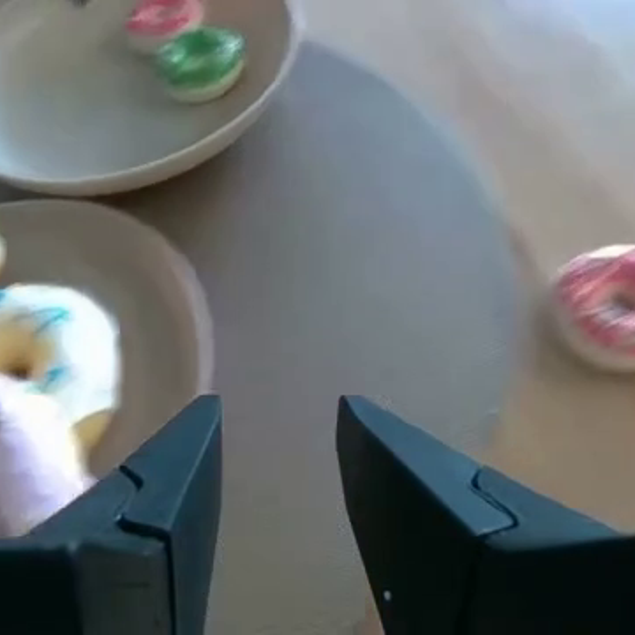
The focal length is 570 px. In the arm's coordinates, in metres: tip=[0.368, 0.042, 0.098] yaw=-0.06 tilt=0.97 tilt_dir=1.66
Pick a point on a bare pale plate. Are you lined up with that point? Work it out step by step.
Bare pale plate: at (60, 117)
Where the gripper would land if it went straight down: (327, 540)
Gap right in the picture ≈ -0.129 m
Gap up in the picture ≈ 0.231 m
Picture right, in the arm's axes = (cos(yaw), sin(yaw)) = (cos(-0.06), sin(-0.06)) = (0.998, -0.060)
Picture up, in the arm's axes = (-sin(yaw), cos(yaw)) = (0.060, 0.998)
Move = gap right * picture right + gap up * picture up = -0.129 * (0.998, -0.060) + 0.231 * (0.060, 0.998) = (-0.115, 0.238) m
Goal = tip + move = (0.368, 0.042) + (-0.115, 0.238) = (0.253, 0.280) m
Length of the move = sqrt((-0.115)^2 + 0.238^2) = 0.264 m
Lined up (within 0.02 m)? 0.264 >= 0.02, so no
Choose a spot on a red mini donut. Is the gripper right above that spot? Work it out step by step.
Red mini donut: at (630, 311)
Where the gripper would land if it went straight down: (327, 540)
Gap right in the picture ≈ 0.113 m
Gap up in the picture ≈ 0.070 m
Picture right, in the arm's axes = (cos(yaw), sin(yaw)) = (cos(-0.06), sin(-0.06)) = (0.998, -0.060)
Picture up, in the arm's axes = (-sin(yaw), cos(yaw)) = (0.060, 0.998)
Move = gap right * picture right + gap up * picture up = 0.113 * (0.998, -0.060) + 0.070 * (0.060, 0.998) = (0.117, 0.063) m
Goal = tip + move = (0.368, 0.042) + (0.117, 0.063) = (0.485, 0.105) m
Length of the move = sqrt(0.117^2 + 0.063^2) = 0.133 m
Lined up (within 0.02 m)? 0.133 >= 0.02, so no
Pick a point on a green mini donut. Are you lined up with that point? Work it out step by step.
Green mini donut: at (201, 53)
Where the gripper would land if it went straight down: (327, 540)
Gap right in the picture ≈ -0.043 m
Gap up in the picture ≈ 0.243 m
Picture right, in the arm's axes = (cos(yaw), sin(yaw)) = (cos(-0.06), sin(-0.06)) = (0.998, -0.060)
Picture up, in the arm's axes = (-sin(yaw), cos(yaw)) = (0.060, 0.998)
Move = gap right * picture right + gap up * picture up = -0.043 * (0.998, -0.060) + 0.243 * (0.060, 0.998) = (-0.028, 0.245) m
Goal = tip + move = (0.368, 0.042) + (-0.028, 0.245) = (0.340, 0.287) m
Length of the move = sqrt((-0.028)^2 + 0.245^2) = 0.247 m
Lined up (within 0.02 m)? 0.247 >= 0.02, so no
